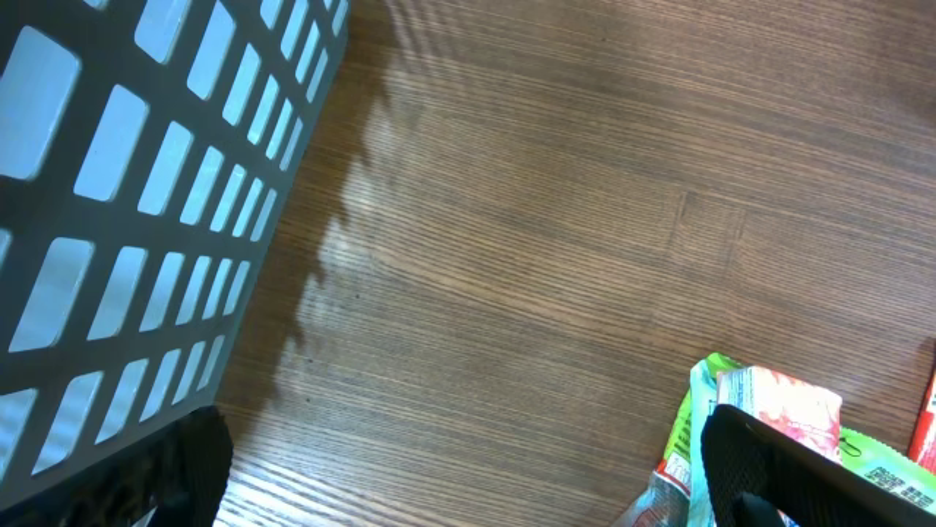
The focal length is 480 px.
[request] how much do we translate the arm in the plane normal to the approach direction to target the green packet located at (x=872, y=460)
(A) 0.216 metres to the left and 0.132 metres up
(B) 0.216 metres to the right and 0.132 metres up
(C) 0.216 metres to the left and 0.132 metres down
(D) 0.216 metres to the right and 0.132 metres down
[reply] (D) 0.216 metres to the right and 0.132 metres down
[request] 0.07 metres forward along the gripper axis — would that still leave it short of the green packet located at (x=872, y=460)?
(A) Yes
(B) No
[reply] (A) Yes
